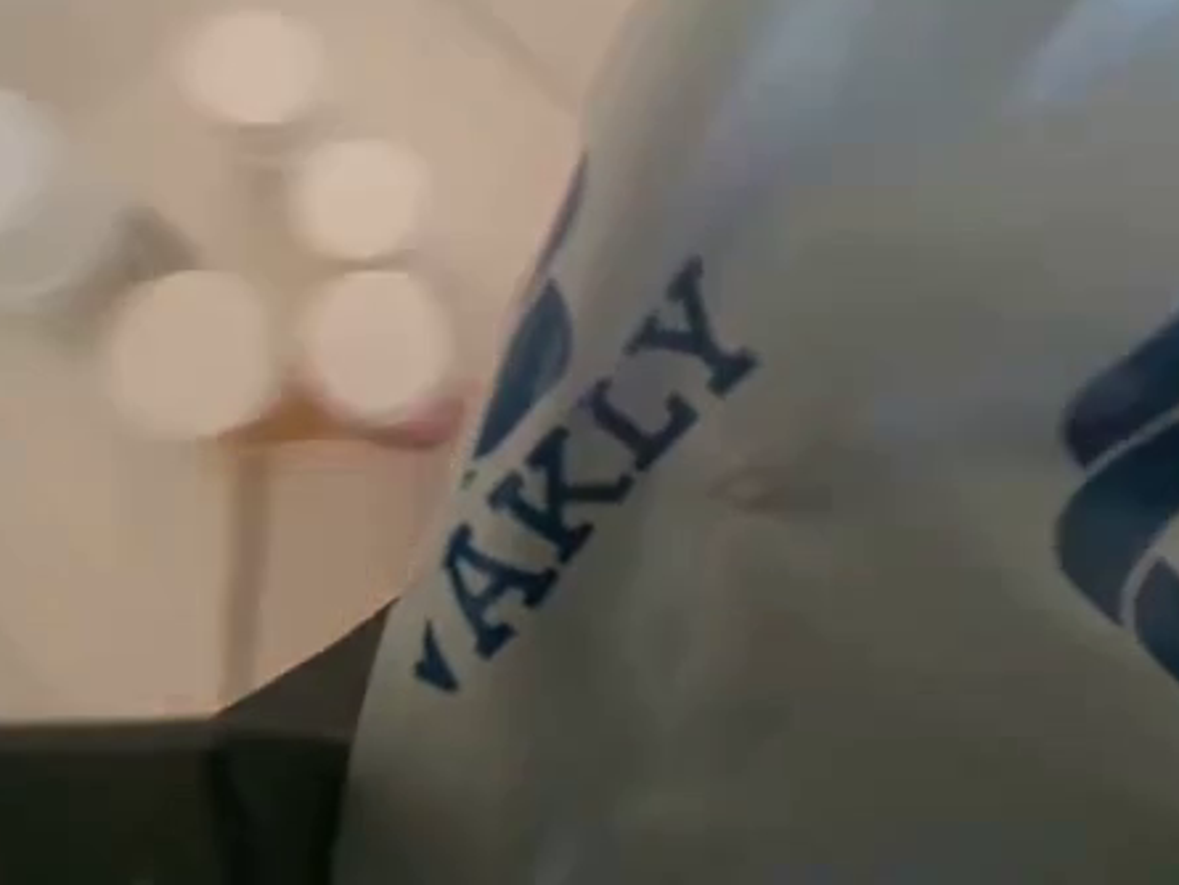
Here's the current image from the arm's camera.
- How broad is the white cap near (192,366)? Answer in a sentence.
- Width-wise, the white cap near (192,366) comes in at 5 cm.
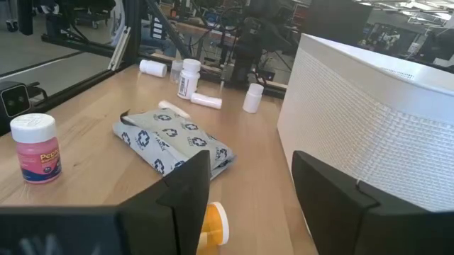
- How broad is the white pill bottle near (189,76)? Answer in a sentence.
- Width-wise, the white pill bottle near (189,76) comes in at 4 cm.
